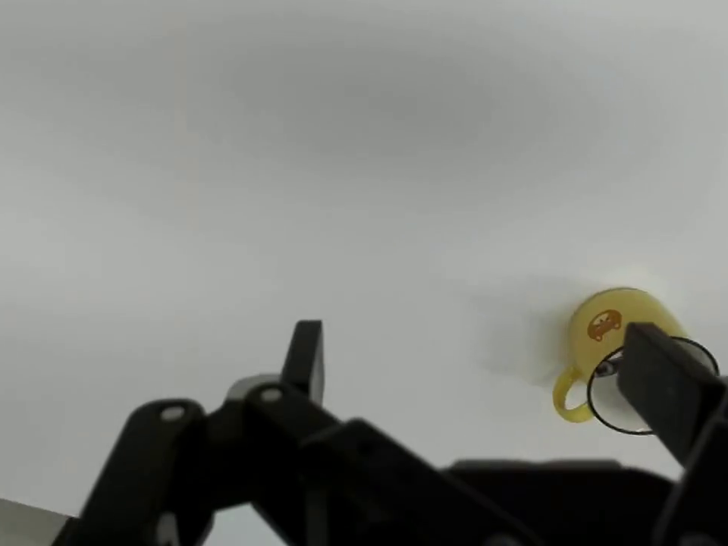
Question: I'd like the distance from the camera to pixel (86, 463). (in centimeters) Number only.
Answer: 64.7

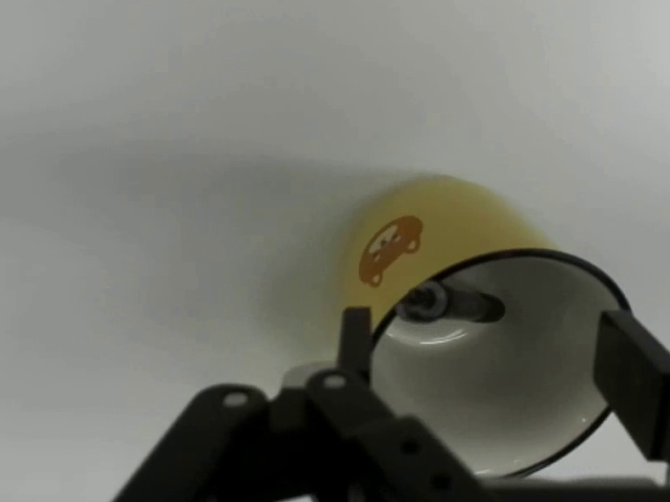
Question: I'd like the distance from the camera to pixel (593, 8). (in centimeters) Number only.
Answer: 23.3

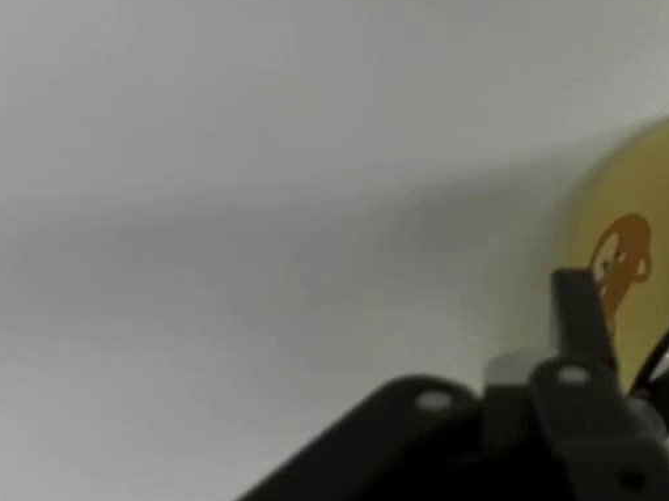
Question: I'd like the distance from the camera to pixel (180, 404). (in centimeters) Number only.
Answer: 29.7

